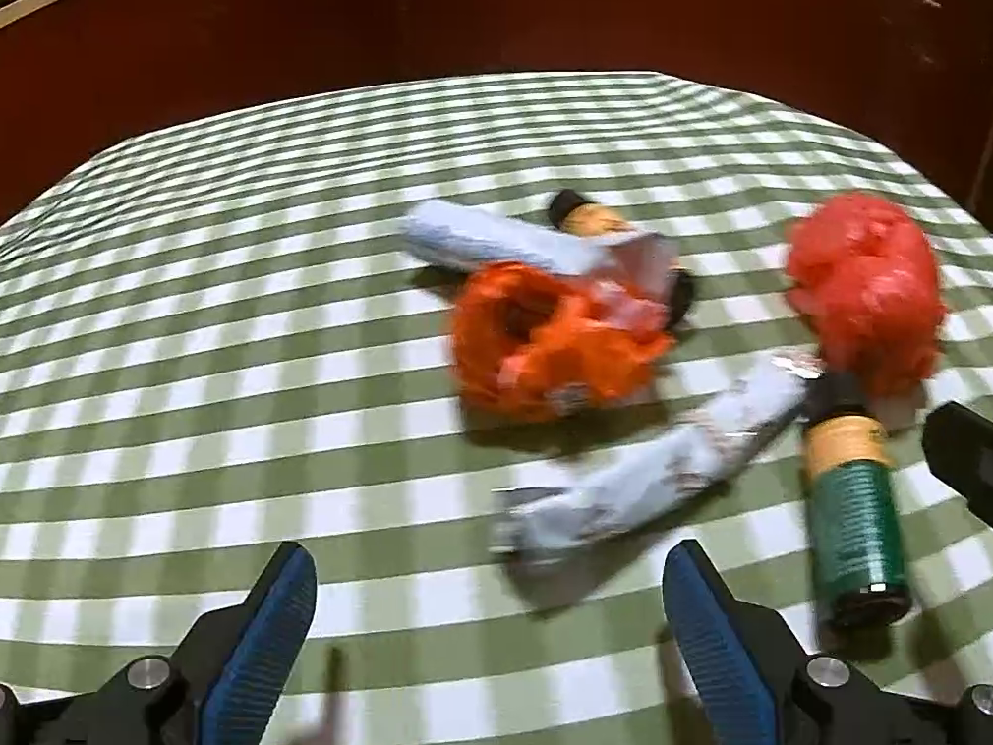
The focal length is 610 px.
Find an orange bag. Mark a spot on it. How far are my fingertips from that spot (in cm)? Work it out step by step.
Where the fingertips would meet: pixel (492, 557), depth ≈ 13.1 cm
Orange bag: pixel (542, 347), depth ≈ 15.9 cm
Ahead = object depth − fingertip depth = 15.9 − 13.1 = 2.8 cm
Right of the fingertips ≈ 1.3 cm
Down from the fingertips ≈ -4.8 cm
Distance = √(ahead² + right² + down²) = √(2.8² + 1.3² + (-4.8)²) = 5.7 cm
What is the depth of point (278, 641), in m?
0.090
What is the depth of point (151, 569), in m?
0.149
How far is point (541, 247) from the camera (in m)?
0.190
